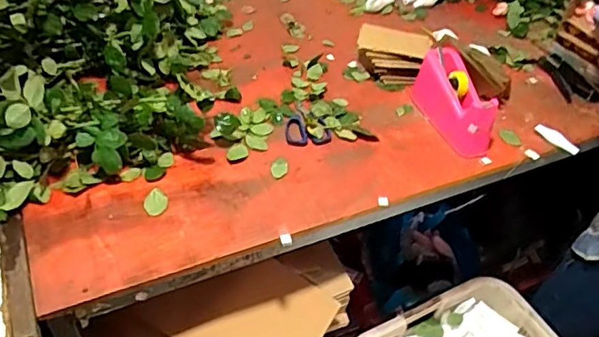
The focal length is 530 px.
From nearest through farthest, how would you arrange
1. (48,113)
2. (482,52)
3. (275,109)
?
(48,113), (275,109), (482,52)

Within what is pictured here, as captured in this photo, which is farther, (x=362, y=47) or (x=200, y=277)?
(x=362, y=47)

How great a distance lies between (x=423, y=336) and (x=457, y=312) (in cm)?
10.6

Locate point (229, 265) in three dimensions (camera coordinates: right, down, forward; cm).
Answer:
(-10.2, 14.0, 77.3)

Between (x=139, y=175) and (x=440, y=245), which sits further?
(x=440, y=245)

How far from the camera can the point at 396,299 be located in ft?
4.33

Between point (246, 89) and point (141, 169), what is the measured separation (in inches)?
10.81

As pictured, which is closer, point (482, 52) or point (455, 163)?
point (455, 163)

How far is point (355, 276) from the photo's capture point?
1358mm

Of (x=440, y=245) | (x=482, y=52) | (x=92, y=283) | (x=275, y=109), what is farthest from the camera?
(x=440, y=245)

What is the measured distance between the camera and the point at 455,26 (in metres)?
1.26

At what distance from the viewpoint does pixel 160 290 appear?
74.0cm

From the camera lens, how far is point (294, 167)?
889 millimetres

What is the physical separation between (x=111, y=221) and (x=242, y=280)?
9.35 inches

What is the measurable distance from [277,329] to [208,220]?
0.759 feet

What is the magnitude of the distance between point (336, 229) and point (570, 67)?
71.6 cm

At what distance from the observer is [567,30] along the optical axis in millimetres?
1192

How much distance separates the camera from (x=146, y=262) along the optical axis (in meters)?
0.73

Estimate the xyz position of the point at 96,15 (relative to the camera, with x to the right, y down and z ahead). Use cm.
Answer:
(-35.5, -26.7, 93.2)

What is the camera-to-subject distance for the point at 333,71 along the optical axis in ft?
3.64

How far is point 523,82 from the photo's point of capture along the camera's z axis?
1.14 meters

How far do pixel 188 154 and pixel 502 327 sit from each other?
86.8 cm

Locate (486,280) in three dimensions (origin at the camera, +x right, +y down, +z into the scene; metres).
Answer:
(0.460, 0.274, 1.303)
